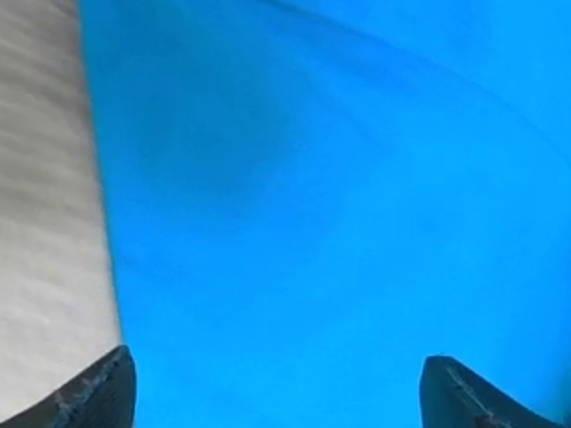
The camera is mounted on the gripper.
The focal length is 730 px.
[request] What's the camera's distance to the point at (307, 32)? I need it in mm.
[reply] 174
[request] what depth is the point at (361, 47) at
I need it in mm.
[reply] 180
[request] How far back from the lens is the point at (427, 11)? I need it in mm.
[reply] 182
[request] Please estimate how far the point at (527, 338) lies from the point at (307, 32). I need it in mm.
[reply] 135
